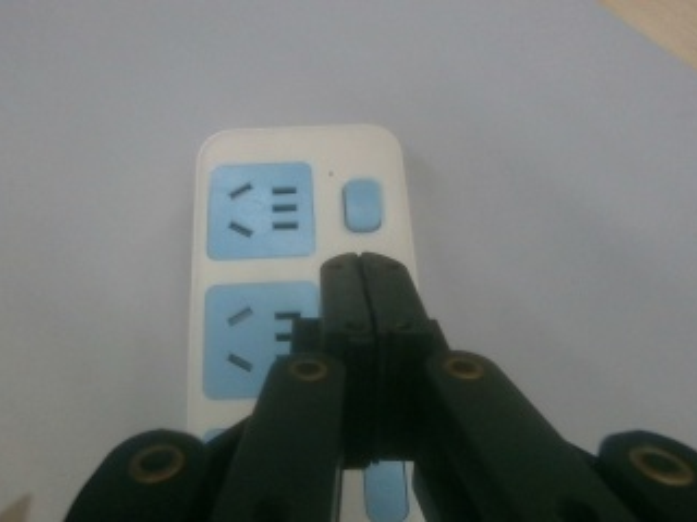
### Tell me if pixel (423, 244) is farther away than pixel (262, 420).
yes

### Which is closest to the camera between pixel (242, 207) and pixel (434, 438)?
pixel (434, 438)

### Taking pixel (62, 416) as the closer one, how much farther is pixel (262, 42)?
0.056 metres

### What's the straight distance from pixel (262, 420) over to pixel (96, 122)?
0.176 metres

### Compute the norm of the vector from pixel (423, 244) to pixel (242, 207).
0.072 metres

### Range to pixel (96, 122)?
0.189 metres

